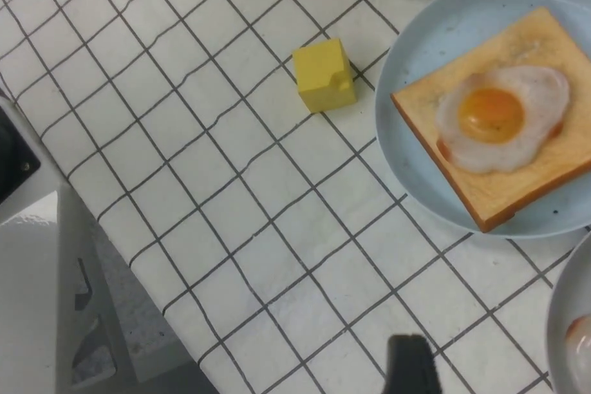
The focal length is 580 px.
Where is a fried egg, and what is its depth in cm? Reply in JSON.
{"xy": [499, 113], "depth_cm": 37.1}
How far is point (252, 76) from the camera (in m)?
0.46
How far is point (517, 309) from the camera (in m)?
0.37
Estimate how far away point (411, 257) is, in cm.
39.7
